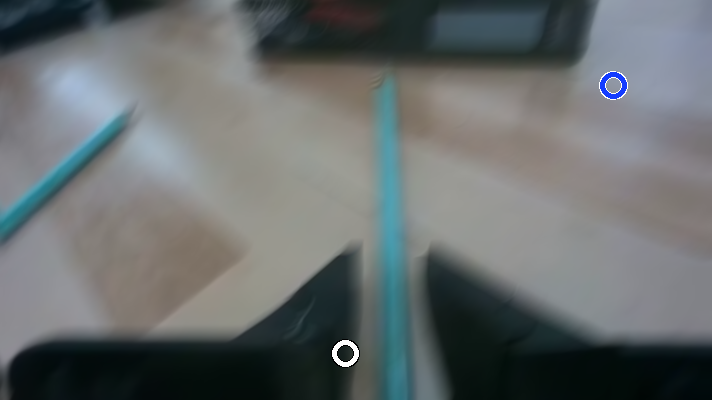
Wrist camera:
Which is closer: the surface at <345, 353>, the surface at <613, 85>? the surface at <345, 353>
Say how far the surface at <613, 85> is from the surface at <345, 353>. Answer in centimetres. about 15.6 centimetres
